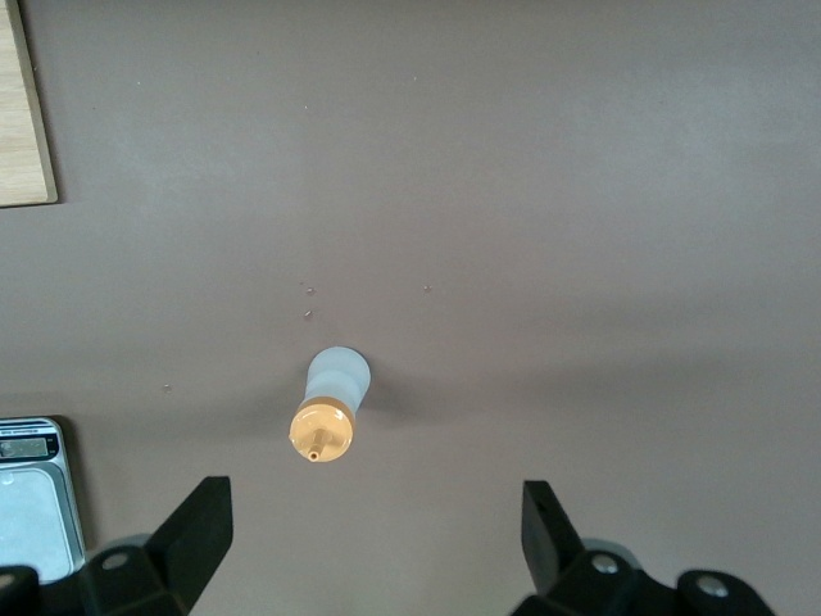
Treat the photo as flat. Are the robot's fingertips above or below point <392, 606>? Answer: Above.
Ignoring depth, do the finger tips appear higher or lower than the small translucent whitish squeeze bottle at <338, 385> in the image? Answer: Lower.
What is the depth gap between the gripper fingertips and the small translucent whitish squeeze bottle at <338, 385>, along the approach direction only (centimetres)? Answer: ~29.9 cm.
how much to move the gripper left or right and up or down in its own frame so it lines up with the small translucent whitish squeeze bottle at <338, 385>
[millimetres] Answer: Left 57 mm / down 46 mm.
